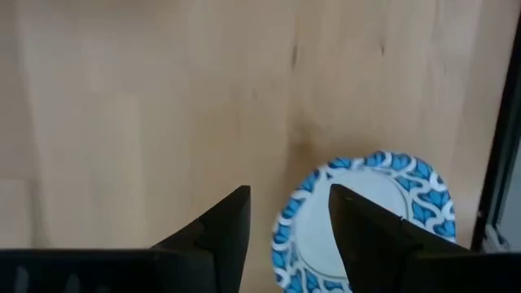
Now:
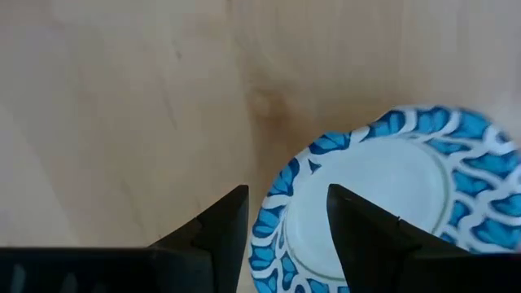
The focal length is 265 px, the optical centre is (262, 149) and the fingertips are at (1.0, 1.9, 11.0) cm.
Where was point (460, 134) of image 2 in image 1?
[416, 174]
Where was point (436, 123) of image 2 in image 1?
[403, 163]
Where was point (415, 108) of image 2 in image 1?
[391, 152]
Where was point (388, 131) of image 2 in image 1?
[375, 162]
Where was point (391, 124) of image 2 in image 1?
[376, 158]
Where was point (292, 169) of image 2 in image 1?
[315, 175]
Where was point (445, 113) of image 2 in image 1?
[408, 158]
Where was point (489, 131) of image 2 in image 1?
[432, 174]
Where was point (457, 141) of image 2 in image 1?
[414, 179]
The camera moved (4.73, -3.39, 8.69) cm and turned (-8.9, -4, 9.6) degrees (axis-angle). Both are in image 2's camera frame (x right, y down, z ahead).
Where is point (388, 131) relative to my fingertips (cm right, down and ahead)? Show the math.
In image 1: (375, 162)
Lens distortion: small
Without the rotation = (375, 162) rotated by (8.9, 4, -9.6) degrees = (396, 99)
Disparity in y = 99 − 131 = -32 px
Pixels from centre = 99 − 149 = -50 px
Depth = (focal length × move down − pixels from centre × move ahead) / disparity = (265 × (-3.39) − (-50) × 8.69) / (-32) = (-898.35 − (-434.5)) / (-32) = -463.85 / (-32) = 14.5 cm
Right of the camera = (x − centre x) × depth / focal length = (388 − 262) × 14.5 / 265 = 6.9 cm
Down from the camera = (y − centre y) × depth / focal length = (131 − 149) × 14.5 / 265 = -1.0 cm
Offset = (right, down, depth) − fingertips = (6.9, -1.0, 14.5) − (1.0, 1.9, 11.0) = (5.9, -2.9, 3.5) cm
Between the fingers? no
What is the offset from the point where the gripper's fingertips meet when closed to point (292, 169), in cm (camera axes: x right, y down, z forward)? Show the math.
In image 1: (315, 175)
Lens distortion: small
Without the rotation = (315, 175) rotated by (8.9, 4, -9.6) degrees = (335, 123)
Disparity in y = 123 − 169 = -46 px
Pixels from centre = 123 − 149 = -26 px
Depth = (focal length × move down − pixels from centre × move ahead) / disparity = (265 × (-3.39) − (-26) × 8.69) / (-46) = (-898.35 − (-225.94)) / (-46) = -672.41 / (-46) = 14.6 cm
Right of the camera = (x − centre x) × depth / focal length = (292 − 262) × 14.6 / 265 = 1.7 cm
Down from the camera = (y − centre y) × depth / focal length = (169 − 149) × 14.6 / 265 = 1.1 cm
Offset = (right, down, depth) − fingertips = (1.7, 1.1, 14.6) − (1.0, 1.9, 11.0) = (0.7, -0.8, 3.6) cm
Between the fingers? no
